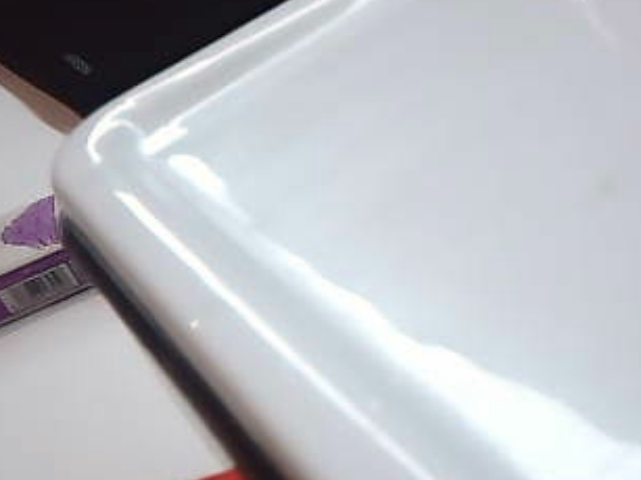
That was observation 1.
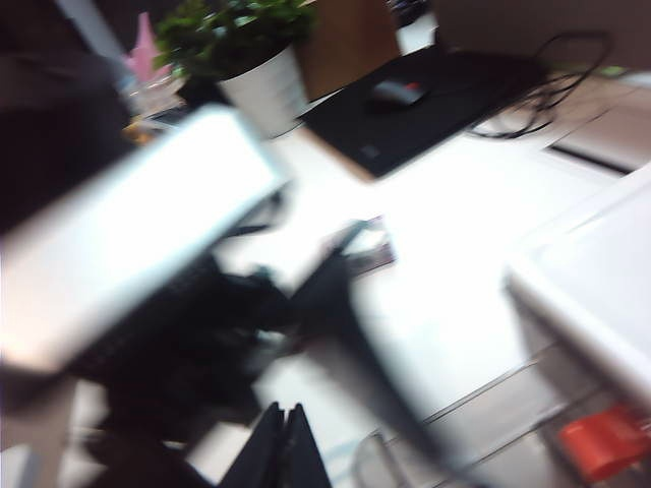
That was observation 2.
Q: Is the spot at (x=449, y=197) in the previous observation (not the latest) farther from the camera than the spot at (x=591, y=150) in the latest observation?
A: No
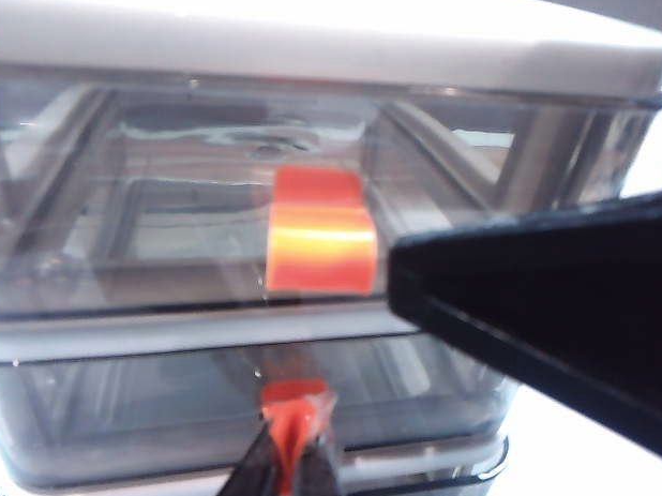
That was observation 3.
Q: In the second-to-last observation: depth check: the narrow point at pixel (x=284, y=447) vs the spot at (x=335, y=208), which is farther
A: The spot at (x=335, y=208)
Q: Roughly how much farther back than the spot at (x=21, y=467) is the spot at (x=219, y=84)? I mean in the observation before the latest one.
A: 0.43 m
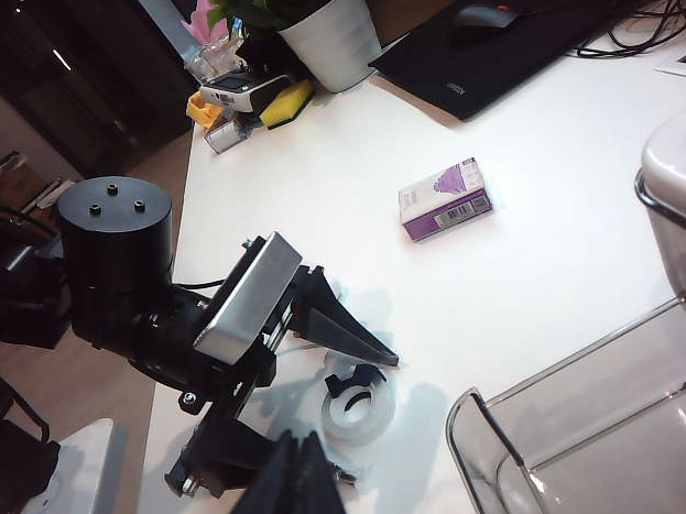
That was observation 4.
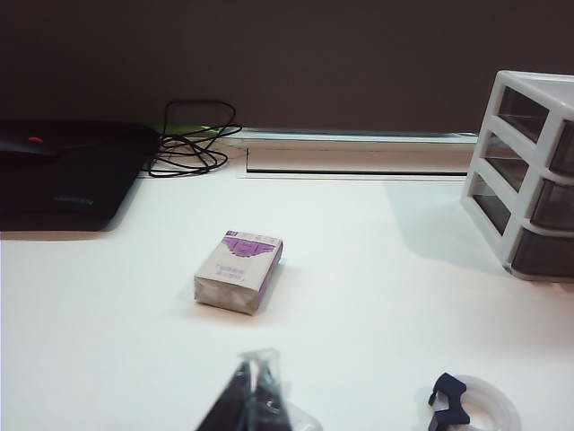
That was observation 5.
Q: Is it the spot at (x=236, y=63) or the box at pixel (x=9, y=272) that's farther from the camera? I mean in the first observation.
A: The box at pixel (x=9, y=272)
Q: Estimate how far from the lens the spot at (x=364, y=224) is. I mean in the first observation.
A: 0.11 m
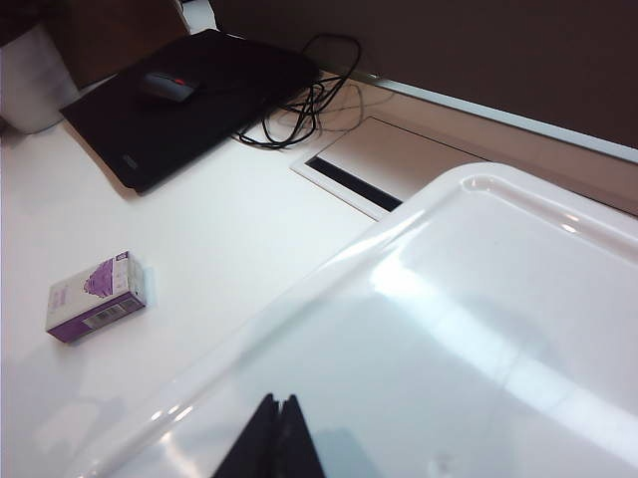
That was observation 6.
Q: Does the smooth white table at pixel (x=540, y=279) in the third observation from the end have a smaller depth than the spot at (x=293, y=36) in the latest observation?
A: Yes
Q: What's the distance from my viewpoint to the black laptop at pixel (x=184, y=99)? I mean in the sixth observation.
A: 0.58 m
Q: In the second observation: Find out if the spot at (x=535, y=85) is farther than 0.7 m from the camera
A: No
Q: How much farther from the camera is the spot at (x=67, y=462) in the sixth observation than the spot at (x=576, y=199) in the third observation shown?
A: 0.20 m
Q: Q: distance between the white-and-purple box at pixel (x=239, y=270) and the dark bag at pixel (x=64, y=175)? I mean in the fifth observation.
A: 0.26 m
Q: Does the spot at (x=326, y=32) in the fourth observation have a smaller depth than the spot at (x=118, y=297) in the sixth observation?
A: No
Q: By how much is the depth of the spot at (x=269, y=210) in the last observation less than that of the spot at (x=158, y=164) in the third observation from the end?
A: 3.90 m
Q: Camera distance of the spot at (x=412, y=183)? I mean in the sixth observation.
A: 0.40 m
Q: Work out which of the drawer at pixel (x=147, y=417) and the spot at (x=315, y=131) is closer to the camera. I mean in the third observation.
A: The spot at (x=315, y=131)
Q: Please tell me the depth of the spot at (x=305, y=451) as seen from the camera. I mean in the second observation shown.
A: 0.08 m
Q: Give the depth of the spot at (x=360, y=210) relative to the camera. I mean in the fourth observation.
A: 0.53 m
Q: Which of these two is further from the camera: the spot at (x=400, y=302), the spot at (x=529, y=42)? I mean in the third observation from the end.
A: The spot at (x=529, y=42)
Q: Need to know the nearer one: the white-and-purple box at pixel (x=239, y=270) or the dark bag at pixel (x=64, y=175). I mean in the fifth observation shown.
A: The white-and-purple box
